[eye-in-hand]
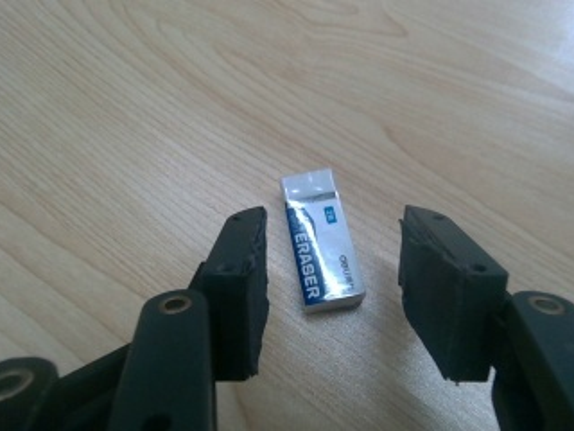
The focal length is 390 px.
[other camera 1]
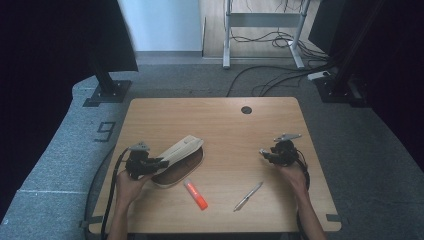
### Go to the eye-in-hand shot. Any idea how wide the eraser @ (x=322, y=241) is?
1.7 cm

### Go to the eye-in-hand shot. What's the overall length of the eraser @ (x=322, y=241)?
4.3 cm

